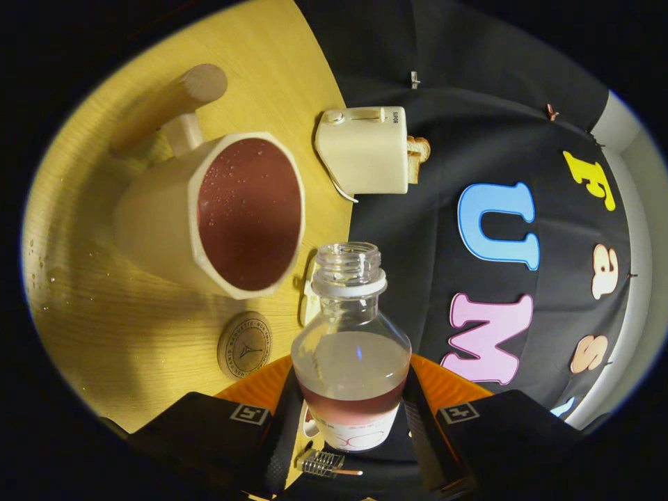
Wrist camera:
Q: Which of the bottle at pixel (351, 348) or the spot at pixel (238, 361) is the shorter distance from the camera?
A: Looks like the bottle at pixel (351, 348).
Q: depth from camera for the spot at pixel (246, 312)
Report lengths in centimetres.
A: Maybe 21.3 centimeters.
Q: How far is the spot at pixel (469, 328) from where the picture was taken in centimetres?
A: It's about 53.1 centimeters away.
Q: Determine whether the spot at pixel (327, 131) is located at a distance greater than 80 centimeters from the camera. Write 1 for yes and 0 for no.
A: 0
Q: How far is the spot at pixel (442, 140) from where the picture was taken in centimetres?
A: Approximately 66.1 centimeters.
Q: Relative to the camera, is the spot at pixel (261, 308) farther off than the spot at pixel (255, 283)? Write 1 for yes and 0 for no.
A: 1
